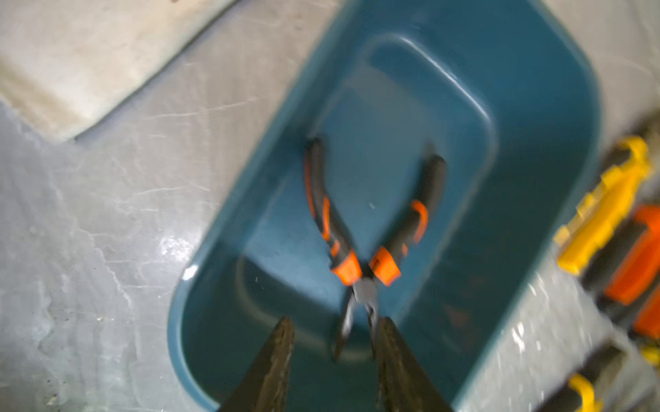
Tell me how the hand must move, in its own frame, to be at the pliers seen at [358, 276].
Right 1.9 centimeters, then down 3.6 centimeters, then forward 6.4 centimeters
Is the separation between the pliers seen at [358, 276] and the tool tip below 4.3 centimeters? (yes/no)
No
